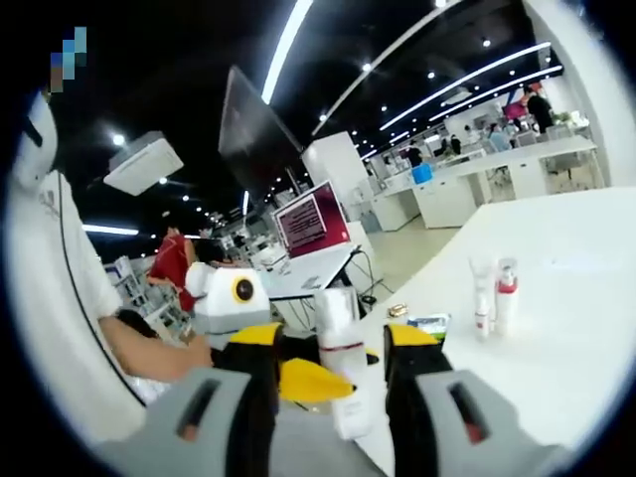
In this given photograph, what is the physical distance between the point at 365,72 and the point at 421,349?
3497mm

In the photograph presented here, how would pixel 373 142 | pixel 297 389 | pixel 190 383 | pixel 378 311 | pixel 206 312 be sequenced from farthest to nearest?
pixel 373 142 > pixel 378 311 > pixel 206 312 > pixel 297 389 > pixel 190 383

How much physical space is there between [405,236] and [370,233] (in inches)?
49.98

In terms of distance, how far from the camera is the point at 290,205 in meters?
0.84

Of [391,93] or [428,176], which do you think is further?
[391,93]

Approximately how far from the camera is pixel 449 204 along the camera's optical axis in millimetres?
2585

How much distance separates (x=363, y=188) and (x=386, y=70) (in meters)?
2.44

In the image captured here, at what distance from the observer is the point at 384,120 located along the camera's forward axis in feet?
16.15

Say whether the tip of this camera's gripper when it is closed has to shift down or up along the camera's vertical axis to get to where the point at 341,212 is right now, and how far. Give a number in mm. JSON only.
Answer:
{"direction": "up", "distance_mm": 125}

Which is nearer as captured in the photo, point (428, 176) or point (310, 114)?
point (428, 176)

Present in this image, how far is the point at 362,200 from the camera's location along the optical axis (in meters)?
4.36

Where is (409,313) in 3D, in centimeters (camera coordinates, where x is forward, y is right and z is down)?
(51.8, 21.9, 22.4)

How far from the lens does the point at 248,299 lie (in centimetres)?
18.3

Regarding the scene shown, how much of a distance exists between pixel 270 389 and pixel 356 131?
578.4 cm

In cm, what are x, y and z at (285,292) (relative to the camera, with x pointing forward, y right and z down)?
(63.4, -14.4, 19.1)

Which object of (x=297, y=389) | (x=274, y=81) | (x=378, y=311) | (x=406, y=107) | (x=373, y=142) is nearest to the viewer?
(x=297, y=389)

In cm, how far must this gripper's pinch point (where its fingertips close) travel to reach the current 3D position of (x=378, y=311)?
52.8

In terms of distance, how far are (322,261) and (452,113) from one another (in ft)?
20.07

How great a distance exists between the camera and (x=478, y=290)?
0.992 ft

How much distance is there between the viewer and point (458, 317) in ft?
1.31

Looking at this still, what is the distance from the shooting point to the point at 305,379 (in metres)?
0.10

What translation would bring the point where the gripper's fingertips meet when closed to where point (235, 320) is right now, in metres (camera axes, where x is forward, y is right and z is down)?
(0.036, -0.099, 0.025)

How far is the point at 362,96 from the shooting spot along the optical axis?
344.7 cm

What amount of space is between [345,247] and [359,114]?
4498 millimetres

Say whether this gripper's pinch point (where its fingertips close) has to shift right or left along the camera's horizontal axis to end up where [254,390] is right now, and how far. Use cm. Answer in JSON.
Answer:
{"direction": "left", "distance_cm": 3.9}

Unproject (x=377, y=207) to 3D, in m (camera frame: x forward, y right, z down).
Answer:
(3.979, 0.904, -0.498)

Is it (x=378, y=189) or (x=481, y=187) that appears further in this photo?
(x=378, y=189)
